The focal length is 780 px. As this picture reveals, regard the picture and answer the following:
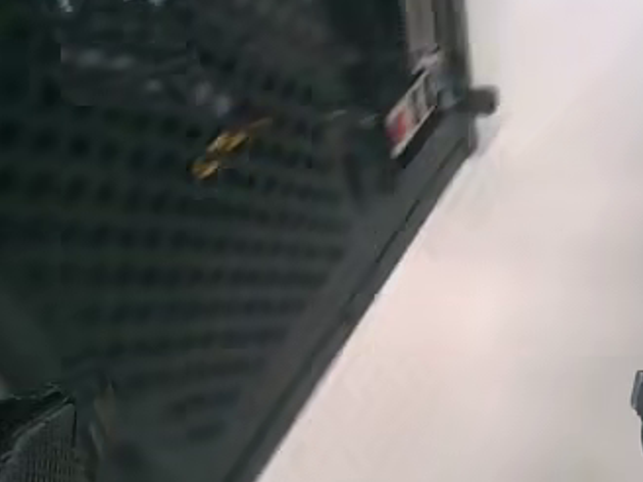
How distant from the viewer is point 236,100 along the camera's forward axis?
0.168 meters

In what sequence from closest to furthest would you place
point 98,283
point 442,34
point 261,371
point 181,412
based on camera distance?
point 98,283 → point 181,412 → point 261,371 → point 442,34

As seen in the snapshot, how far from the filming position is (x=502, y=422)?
0.669 feet

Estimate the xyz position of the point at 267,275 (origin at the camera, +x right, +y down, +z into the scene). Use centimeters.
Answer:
(-1.3, 0.9, 19.0)

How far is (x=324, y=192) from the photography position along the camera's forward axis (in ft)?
0.687

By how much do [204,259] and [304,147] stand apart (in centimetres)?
4.4

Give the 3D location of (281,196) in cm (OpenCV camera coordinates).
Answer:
(-1.0, -1.0, 19.0)

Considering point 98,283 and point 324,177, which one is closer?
point 98,283

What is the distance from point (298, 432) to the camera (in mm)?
217

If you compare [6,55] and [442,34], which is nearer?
[6,55]

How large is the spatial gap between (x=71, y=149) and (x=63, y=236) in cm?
1.4

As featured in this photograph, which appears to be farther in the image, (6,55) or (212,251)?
(212,251)

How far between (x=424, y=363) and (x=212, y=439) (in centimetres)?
7.3

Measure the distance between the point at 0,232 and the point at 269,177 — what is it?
7.5 cm

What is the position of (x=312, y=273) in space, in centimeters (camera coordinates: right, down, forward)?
(-0.2, 0.9, 21.1)

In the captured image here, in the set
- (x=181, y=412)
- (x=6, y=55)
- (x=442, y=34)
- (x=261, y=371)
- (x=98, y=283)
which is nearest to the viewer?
(x=6, y=55)

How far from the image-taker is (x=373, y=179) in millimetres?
234

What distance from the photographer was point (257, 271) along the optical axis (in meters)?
0.186

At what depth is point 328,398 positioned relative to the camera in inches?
8.84

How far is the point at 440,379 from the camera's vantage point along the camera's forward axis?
22.1 centimetres

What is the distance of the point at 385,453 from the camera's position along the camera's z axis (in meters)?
0.206

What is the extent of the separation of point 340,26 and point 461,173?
0.337 ft

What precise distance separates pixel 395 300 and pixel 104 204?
12.8 centimetres
